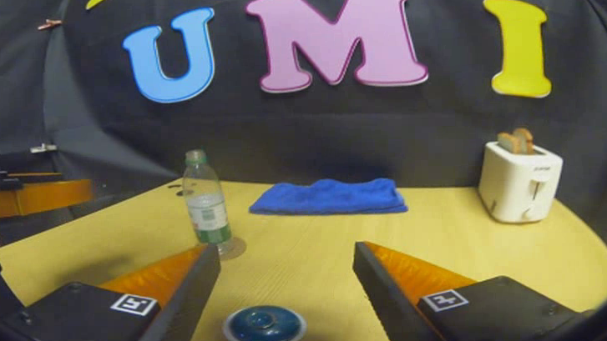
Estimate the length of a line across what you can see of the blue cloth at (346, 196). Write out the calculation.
True size ~ 33.2 cm
Endpoints: (259, 198), (400, 196)
Size in the image = sqrt((400 - 259)**2 + (198 - 196)**2) = 141 px
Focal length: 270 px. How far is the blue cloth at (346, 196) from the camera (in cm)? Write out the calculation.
Depth = focal length * true size / size in the image = 270 * 33.2 / 141 = 63.6 cm
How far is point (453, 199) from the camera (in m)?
0.523
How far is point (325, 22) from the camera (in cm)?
52.4
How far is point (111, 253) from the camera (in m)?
0.436
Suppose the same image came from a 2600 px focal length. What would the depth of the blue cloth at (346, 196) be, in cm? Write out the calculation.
Depth = focal length * true size / size in the image = 2600 * 33.2 / 141 = 612.2 cm
